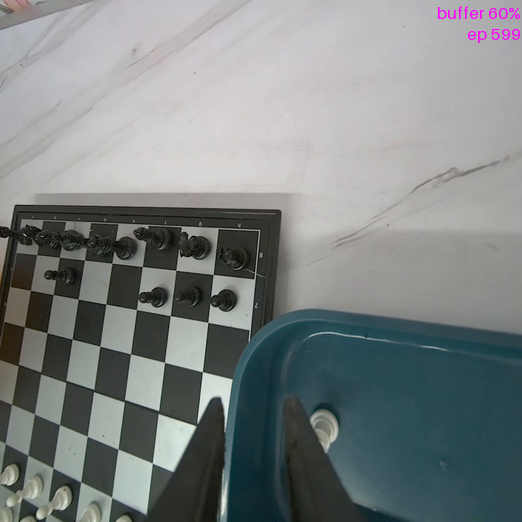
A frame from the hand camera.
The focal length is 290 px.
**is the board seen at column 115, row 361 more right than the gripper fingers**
No

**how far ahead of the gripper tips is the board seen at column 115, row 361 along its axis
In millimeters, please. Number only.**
127

